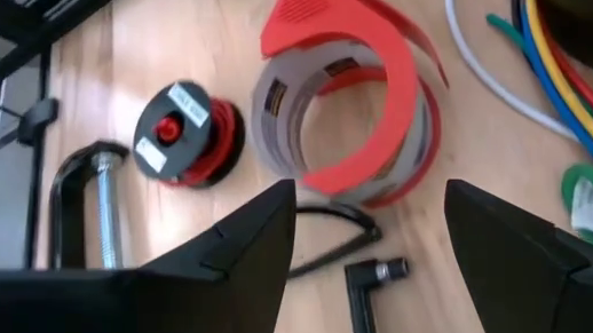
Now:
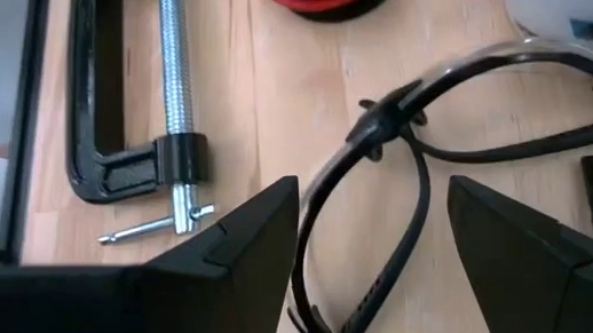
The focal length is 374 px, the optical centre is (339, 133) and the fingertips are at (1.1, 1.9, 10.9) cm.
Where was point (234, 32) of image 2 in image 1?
[150, 203]
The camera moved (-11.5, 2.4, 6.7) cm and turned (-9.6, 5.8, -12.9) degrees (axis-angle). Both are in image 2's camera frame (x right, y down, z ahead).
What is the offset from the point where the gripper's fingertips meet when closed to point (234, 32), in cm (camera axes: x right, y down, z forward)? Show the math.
Match in image 1: (150, 203)
Lens distortion: small
Corrected for the turn = (150, 203) rotated by (9.6, -5.8, 12.9) degrees = (97, 92)
Parallax in x = 97 - 234 = -137 px
Pixels from centre = 97 - 339 = -242 px
Depth = (focal length · move right - pixels from centre · move ahead) / parallax = (374 · (-11.5) - (-242) · 6.7) / (-137) = (-4301 - (-1621.4)) / (-137) = -2679.6 / (-137) = 19.6 cm
Right of the camera = (x - centre x) · depth / focal length = (234 - 339) · 19.6 / 374 = -5.5 cm
Down from the camera = (y - centre y) · depth / focal length = (32 - 133) · 19.6 / 374 = -5.3 cm
Offset = (right, down, depth) - fingertips = (-5.5, -5.3, 19.6) - (1.1, 1.9, 10.9) = (-6.6, -7.2, 8.7) cm
If I closed now, would that point be between the fingertips? no
